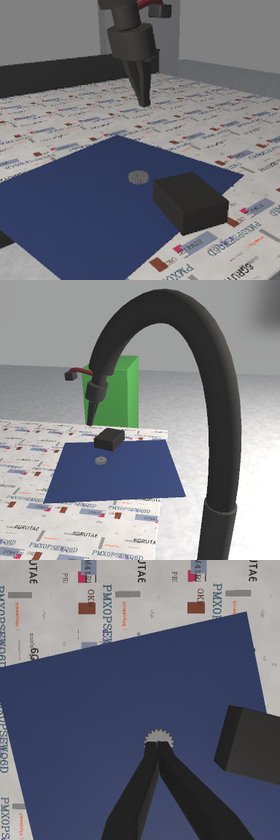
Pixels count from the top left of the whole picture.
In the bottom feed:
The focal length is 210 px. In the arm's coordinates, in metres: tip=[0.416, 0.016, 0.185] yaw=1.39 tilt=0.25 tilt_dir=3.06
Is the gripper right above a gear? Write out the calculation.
Gear: at (159, 736)
Spot straight below the gripper: (149, 722)
Error right in the picture: about 0.013 m
Error up in the picture: about -0.019 m
Picture right, in the arm's axes = (cos(yaw), sin(yaw)) = (cos(1.39), sin(1.39)) = (0.180, 0.984)
Picture up, in the arm's axes = (-sin(yaw), cos(yaw)) = (-0.984, 0.180)
Move = error right * picture right + error up * picture up = 0.013 * (0.180, 0.984) + (-0.019) * (-0.984, 0.180) = (0.021, 0.009) m
New position = tip + move = (0.416, 0.016) + (0.021, 0.009) = (0.437, 0.025) m
Length of the move = sqrt(0.021^2 + 0.009^2) = 0.023 m
Lined up (within 0.02 m)? 0.023 >= 0.02, so no
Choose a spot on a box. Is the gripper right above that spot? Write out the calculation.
Box: at (270, 748)
Spot straight below the gripper: (149, 722)
Error right in the picture: about 0.145 m
Error up in the picture: about -0.027 m
Picture right, in the arm's axes = (cos(yaw), sin(yaw)) = (cos(1.39), sin(1.39)) = (0.180, 0.984)
Picture up, in the arm's axes = (-sin(yaw), cos(yaw)) = (-0.984, 0.180)
Move = error right * picture right + error up * picture up = 0.145 * (0.180, 0.984) + (-0.027) * (-0.984, 0.180) = (0.053, 0.138) m
New position = tip + move = (0.416, 0.016) + (0.053, 0.138) = (0.469, 0.154) m
Length of the move = sqrt(0.053^2 + 0.138^2) = 0.148 m
Lined up (within 0.02 m)? 0.148 >= 0.02, so no
